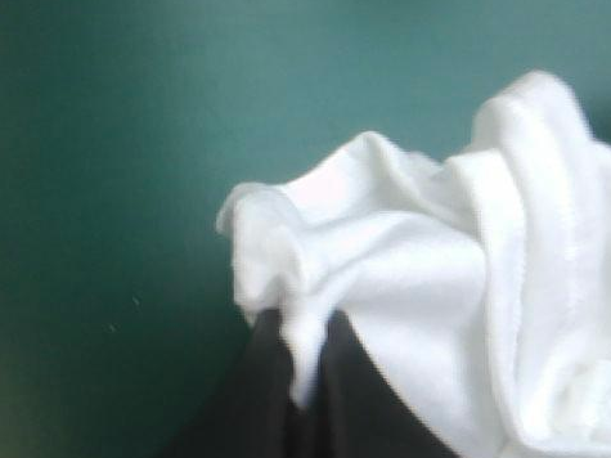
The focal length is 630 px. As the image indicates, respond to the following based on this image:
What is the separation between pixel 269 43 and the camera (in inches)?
11.00

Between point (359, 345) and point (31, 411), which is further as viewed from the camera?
point (31, 411)

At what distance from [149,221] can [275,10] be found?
109mm

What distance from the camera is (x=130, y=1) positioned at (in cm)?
27.4

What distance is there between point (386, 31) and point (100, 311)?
0.174 m

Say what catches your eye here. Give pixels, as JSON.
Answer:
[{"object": "cloth", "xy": [475, 299]}]

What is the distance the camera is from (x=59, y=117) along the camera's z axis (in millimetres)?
267

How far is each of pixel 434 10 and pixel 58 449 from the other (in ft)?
0.799

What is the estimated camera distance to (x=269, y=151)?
275mm

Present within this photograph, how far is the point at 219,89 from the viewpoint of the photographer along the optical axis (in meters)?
0.275

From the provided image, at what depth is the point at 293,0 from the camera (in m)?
0.282

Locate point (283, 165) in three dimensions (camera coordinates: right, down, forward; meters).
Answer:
(-0.010, -0.028, 0.275)

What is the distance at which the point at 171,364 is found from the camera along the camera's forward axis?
0.852 feet

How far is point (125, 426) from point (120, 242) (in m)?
0.072

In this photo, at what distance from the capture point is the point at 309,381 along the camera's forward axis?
10.4cm

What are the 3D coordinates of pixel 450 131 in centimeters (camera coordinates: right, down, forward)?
(6.5, -4.4, 28.3)
